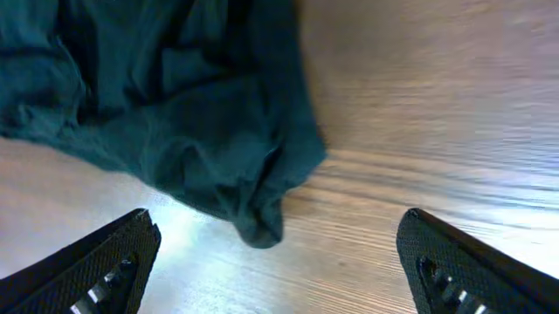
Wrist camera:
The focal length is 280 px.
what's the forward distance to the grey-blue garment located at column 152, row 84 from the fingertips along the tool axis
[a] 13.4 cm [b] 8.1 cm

a

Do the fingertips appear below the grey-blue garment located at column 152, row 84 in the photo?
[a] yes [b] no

a

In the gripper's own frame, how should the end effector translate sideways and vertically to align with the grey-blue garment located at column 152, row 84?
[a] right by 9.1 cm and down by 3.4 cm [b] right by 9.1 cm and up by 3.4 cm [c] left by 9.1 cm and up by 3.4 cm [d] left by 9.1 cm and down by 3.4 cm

c

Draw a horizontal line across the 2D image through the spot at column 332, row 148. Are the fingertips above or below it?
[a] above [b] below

b

